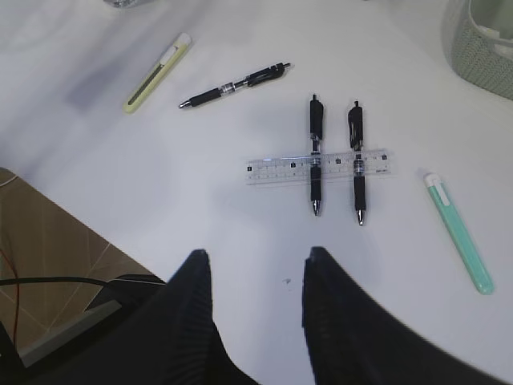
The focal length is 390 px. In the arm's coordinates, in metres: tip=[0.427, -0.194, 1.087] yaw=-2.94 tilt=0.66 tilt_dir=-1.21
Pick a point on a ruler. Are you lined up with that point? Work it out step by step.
Ruler: pixel (336, 166)
Where the gripper would land, going straight down: (284, 265)
Offset right in the picture ≈ 0.061 m
Offset up in the picture ≈ 0.108 m
Picture right, in the arm's axes = (cos(yaw), sin(yaw)) = (cos(-2.94), sin(-2.94)) = (-0.980, -0.200)
Picture up, in the arm's axes = (-sin(yaw), cos(yaw)) = (0.200, -0.980)
Move = offset right · picture right + offset up · picture up = 0.061 · (-0.980, -0.200) + 0.108 · (0.200, -0.980) = (-0.038, -0.118) m
Target = tip + move = (0.427, -0.194) + (-0.038, -0.118) = (0.389, -0.312) m
Distance to move = √((-0.038)² + (-0.118)²) = 0.124 m
Lined up (within 0.02 m)? 0.124 ≥ 0.02, so no
